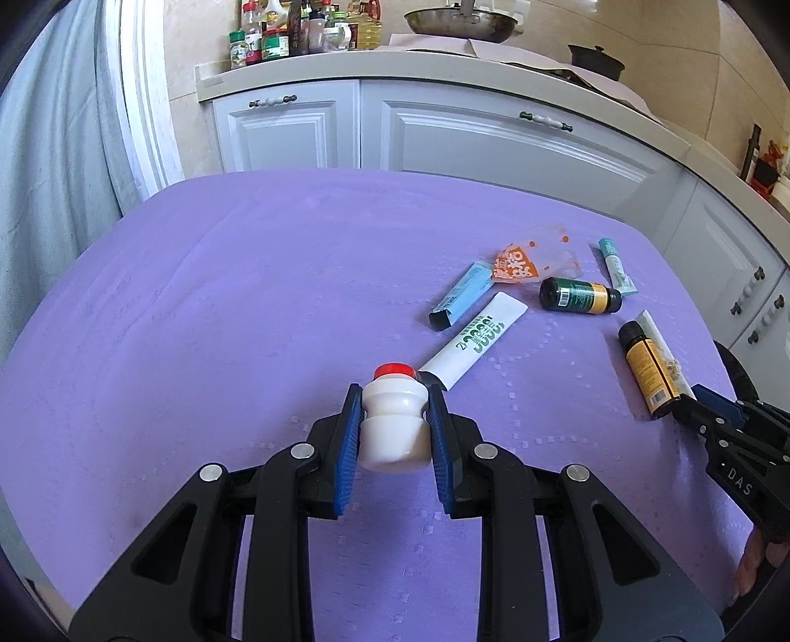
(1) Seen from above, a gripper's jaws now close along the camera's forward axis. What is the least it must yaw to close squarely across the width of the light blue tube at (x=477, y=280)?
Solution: roughly 56 deg
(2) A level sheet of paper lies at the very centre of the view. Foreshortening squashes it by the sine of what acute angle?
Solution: roughly 48 deg
